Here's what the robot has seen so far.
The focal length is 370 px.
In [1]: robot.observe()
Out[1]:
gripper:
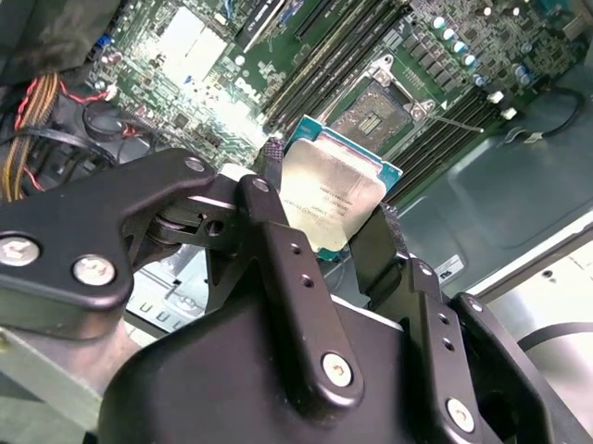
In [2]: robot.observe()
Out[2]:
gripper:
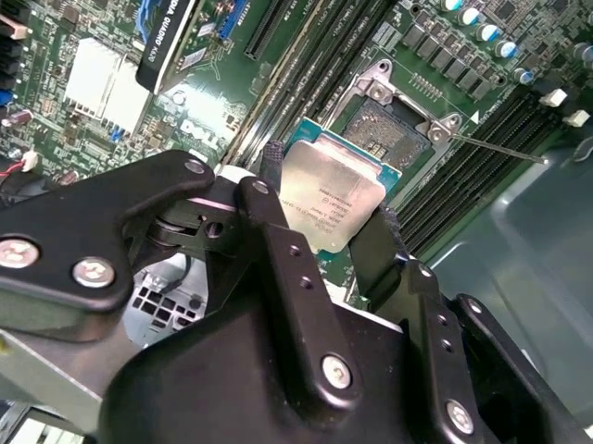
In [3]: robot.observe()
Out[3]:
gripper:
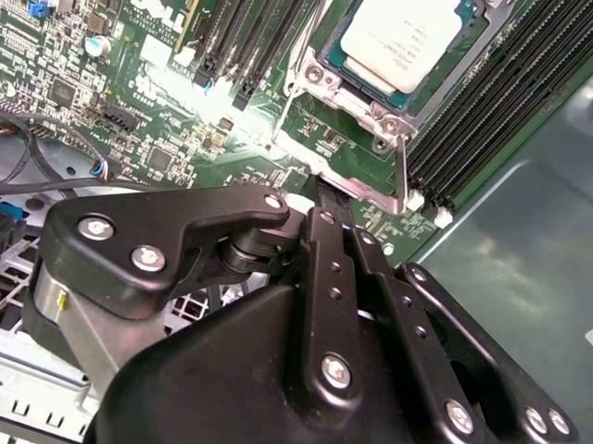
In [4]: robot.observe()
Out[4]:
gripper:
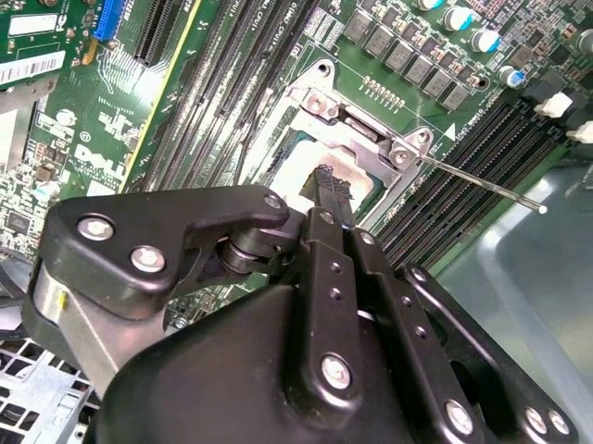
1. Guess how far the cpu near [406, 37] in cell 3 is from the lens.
Approx. 16 cm
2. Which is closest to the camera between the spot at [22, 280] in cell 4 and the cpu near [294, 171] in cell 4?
The cpu near [294, 171] in cell 4
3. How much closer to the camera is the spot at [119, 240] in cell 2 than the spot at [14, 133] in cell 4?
10 cm
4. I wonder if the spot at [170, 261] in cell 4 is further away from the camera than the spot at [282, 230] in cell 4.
No
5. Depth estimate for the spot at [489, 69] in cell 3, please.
Approx. 17 cm
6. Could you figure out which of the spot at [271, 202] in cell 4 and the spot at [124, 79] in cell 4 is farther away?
The spot at [124, 79] in cell 4
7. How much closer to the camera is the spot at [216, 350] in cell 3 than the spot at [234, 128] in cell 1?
28 cm
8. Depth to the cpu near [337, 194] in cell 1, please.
Approx. 14 cm
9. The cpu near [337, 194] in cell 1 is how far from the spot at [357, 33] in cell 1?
Approx. 21 cm
